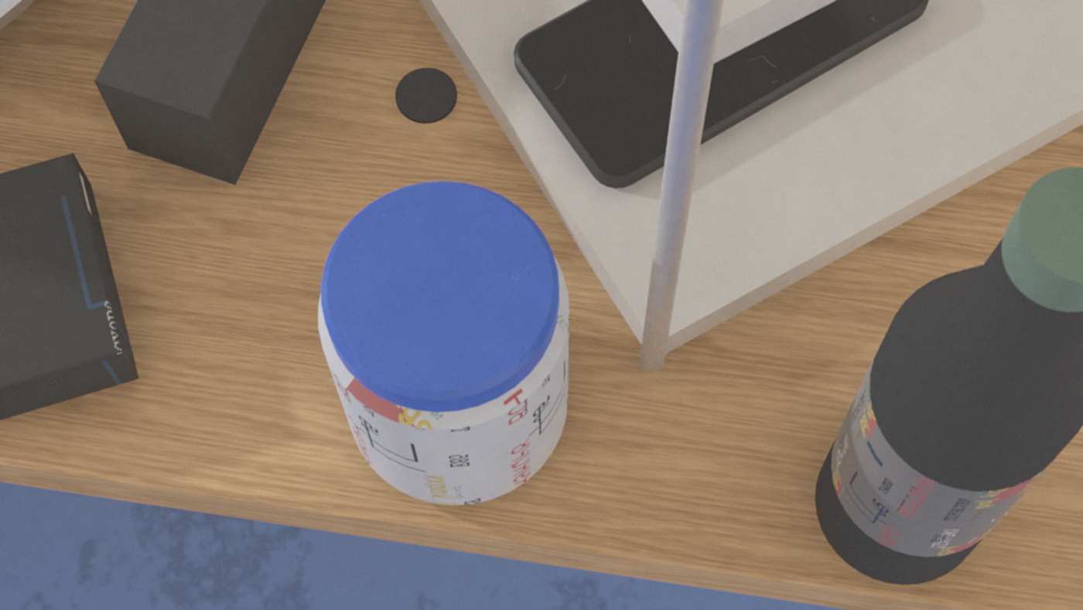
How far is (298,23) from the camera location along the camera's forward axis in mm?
666

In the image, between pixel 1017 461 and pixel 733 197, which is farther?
pixel 733 197

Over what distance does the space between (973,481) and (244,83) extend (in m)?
0.307

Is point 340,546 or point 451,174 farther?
point 340,546

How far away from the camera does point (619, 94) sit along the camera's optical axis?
2.108 feet

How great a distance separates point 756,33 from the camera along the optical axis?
43.6 cm

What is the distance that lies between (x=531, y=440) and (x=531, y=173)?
5.16 inches

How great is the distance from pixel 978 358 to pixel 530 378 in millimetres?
145

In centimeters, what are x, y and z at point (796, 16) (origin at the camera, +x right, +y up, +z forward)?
(6.6, 7.5, 44.0)

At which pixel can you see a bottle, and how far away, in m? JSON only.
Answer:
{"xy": [964, 399], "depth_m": 0.452}

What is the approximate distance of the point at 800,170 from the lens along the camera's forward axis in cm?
63.8

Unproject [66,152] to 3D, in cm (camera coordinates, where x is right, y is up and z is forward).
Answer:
(-18.6, 6.0, 66.4)

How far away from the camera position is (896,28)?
657mm

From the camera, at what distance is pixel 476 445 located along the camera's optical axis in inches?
21.35

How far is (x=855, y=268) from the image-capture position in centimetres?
64.2

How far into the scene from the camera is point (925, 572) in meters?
0.578

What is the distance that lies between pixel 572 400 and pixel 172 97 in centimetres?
18.2

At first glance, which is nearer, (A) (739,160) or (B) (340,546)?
(A) (739,160)
